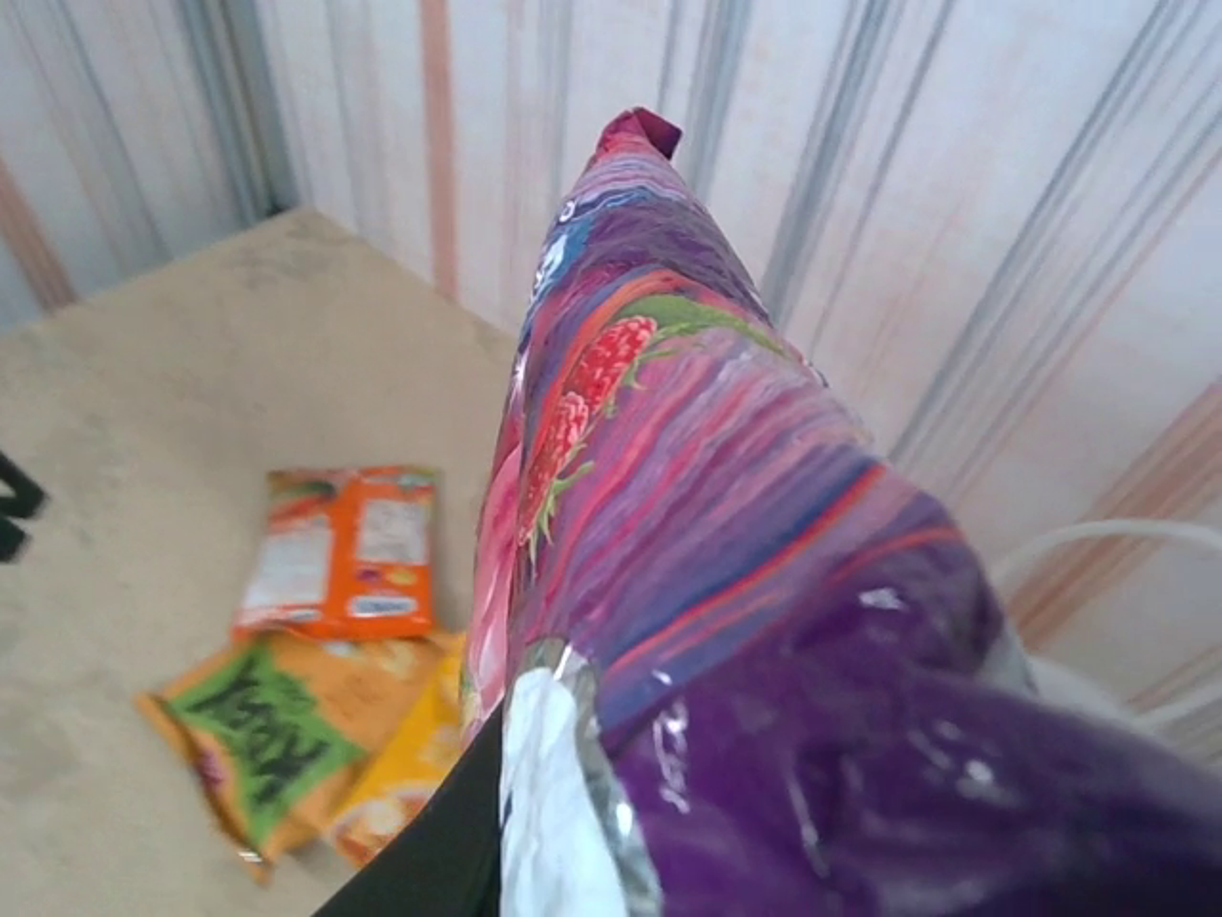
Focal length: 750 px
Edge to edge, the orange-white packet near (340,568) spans 12 cm.
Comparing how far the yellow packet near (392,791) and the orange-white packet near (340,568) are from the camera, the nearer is the yellow packet.
